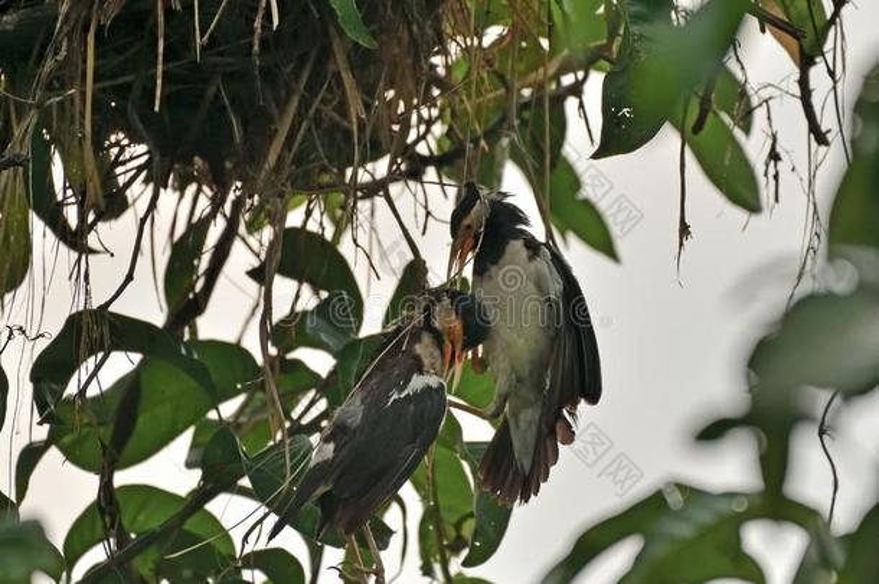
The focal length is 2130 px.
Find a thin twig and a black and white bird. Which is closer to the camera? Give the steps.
Thin twig: at (683, 186), depth ≈ 136.8 cm
Black and white bird: at (523, 339), depth ≈ 159.7 cm
Compare the depths: 136.8 < 159.7
Closer: thin twig
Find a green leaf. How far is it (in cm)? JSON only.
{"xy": [153, 405], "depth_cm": 166.6}
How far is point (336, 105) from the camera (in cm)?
161.4
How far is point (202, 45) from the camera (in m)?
1.514
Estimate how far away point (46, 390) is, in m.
1.550
